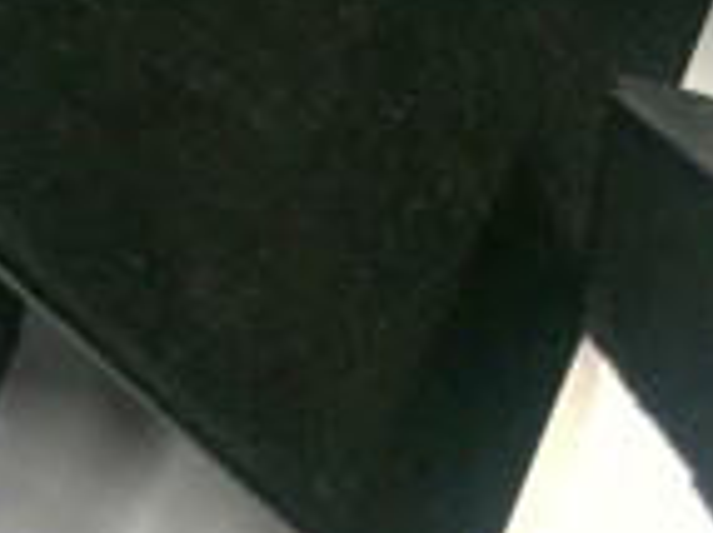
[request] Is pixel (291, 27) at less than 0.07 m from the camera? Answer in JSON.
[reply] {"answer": false}
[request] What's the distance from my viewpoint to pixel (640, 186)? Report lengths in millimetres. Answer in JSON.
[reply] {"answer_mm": 95}
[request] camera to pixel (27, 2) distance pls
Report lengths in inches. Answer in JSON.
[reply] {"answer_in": 3.0}
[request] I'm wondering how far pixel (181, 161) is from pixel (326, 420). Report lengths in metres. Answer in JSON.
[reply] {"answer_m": 0.025}
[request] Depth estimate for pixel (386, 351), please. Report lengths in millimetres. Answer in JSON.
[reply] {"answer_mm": 96}
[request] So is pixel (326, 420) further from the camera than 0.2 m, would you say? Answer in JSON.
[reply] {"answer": false}
